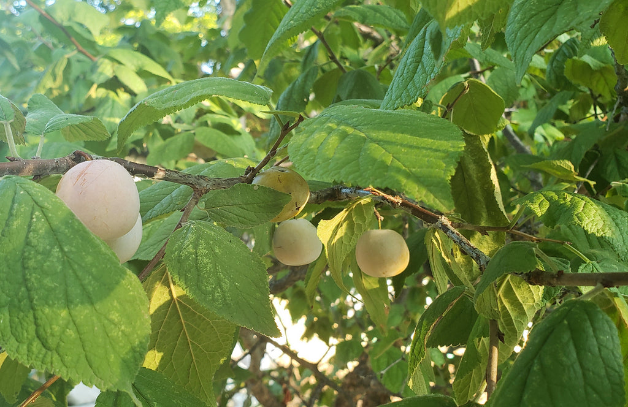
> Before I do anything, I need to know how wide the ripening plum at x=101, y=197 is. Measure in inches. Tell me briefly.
About 1 inch.
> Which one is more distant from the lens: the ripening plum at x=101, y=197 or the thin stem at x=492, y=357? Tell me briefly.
Farther: the thin stem
